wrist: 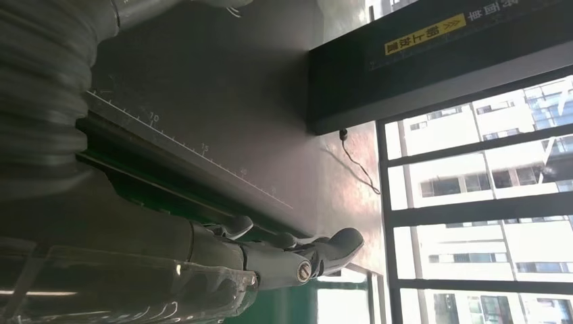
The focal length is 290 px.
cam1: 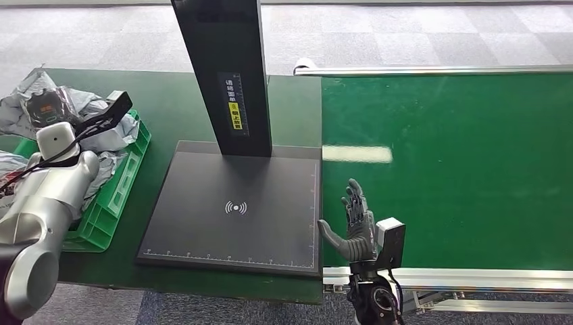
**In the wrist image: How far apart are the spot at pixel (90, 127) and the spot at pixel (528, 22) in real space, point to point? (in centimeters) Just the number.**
37.9

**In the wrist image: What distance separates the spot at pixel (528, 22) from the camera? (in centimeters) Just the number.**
27.1

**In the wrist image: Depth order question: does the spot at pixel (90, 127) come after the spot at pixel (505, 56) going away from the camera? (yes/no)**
No.

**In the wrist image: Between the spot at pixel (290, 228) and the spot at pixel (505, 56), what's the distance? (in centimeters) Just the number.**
28.1

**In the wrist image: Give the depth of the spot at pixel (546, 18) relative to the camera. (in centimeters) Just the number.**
26.4

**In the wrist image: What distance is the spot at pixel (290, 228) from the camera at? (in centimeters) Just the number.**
34.8

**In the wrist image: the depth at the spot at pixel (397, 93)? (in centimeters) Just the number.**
32.7

